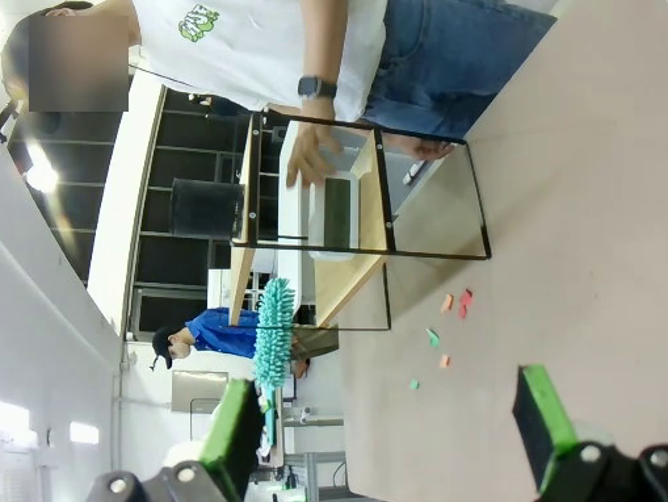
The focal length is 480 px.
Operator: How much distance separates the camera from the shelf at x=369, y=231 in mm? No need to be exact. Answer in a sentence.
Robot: Relative to the camera, the shelf at x=369, y=231 sits at a depth of 658 mm.
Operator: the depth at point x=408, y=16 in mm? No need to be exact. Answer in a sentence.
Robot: Measured from the camera, point x=408, y=16 is 706 mm away.
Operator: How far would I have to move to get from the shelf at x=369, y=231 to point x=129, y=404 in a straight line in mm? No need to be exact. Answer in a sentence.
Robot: Measured point to point, the shelf at x=369, y=231 and point x=129, y=404 are 5600 mm apart.
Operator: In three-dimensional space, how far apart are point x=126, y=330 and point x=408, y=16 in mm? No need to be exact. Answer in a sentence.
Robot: A string stretched from point x=126, y=330 to point x=408, y=16 would measure 5616 mm.
